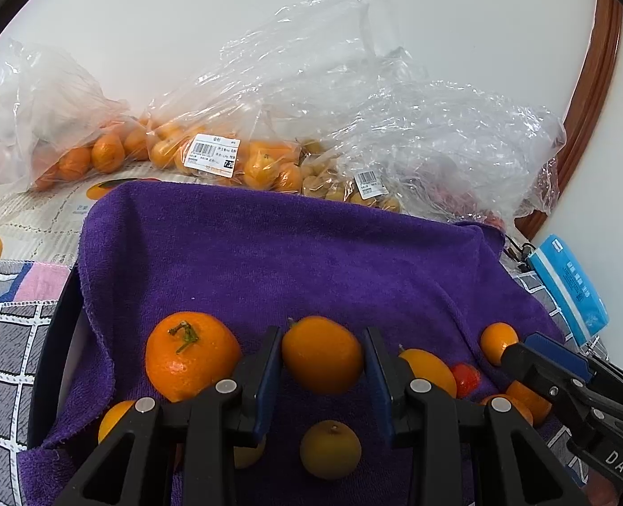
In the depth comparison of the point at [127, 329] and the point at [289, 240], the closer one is the point at [127, 329].
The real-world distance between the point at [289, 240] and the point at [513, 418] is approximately eighteen centimetres.
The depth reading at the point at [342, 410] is twelve centimetres.
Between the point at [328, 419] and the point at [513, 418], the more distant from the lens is the point at [328, 419].
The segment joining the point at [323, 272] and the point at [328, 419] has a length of ten centimetres.
